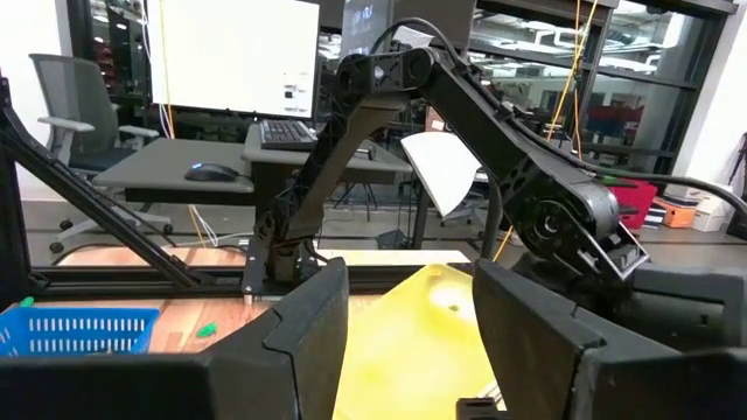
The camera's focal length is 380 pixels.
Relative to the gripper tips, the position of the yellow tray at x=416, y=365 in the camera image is lower.
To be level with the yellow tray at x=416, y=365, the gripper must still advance 0.295 metres.
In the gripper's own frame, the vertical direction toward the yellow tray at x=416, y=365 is down.
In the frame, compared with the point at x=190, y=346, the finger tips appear higher.
